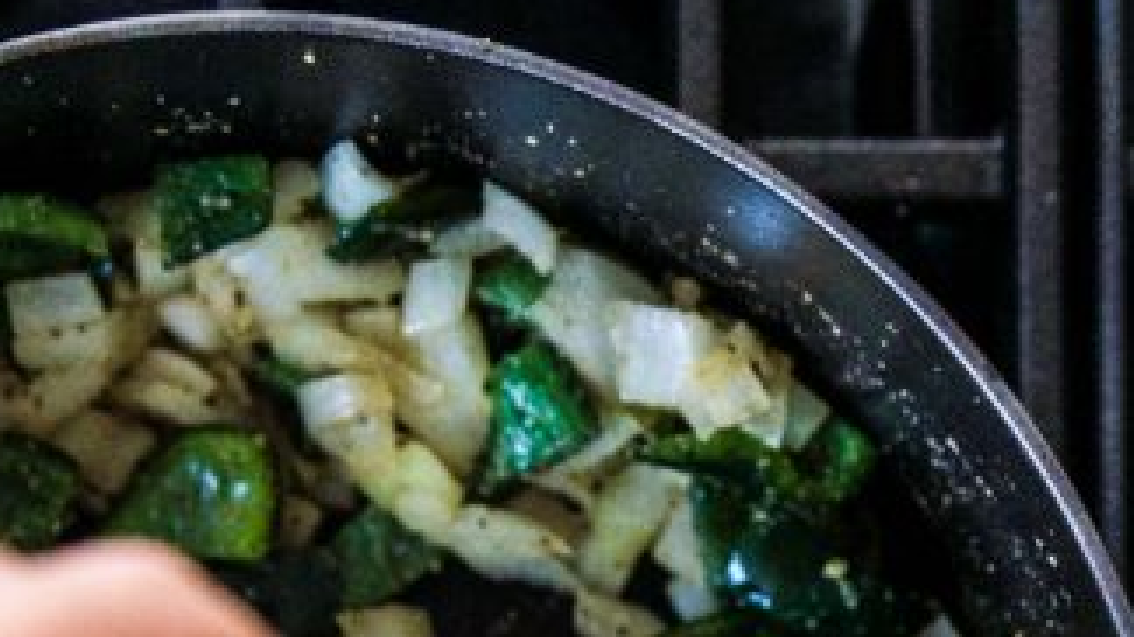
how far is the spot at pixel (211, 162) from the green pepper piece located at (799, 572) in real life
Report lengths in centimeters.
About 11.6 cm.
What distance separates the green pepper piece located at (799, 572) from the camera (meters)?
About 0.661 m.
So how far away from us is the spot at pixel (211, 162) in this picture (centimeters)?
About 65.8 cm.
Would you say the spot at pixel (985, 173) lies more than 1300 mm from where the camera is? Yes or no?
No.
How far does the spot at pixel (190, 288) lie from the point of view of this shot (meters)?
About 0.669 m.
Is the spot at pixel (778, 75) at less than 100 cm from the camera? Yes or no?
Yes.
